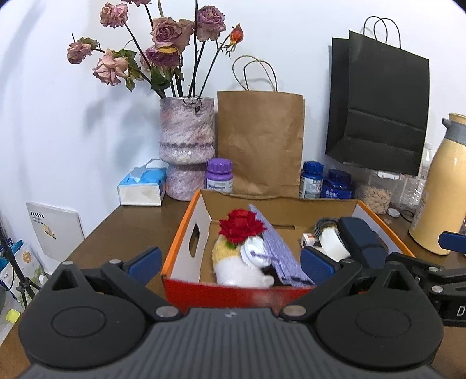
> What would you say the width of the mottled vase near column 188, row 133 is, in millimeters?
123 millimeters
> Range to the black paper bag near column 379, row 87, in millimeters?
366 millimeters
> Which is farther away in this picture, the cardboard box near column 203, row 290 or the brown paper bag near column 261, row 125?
the brown paper bag
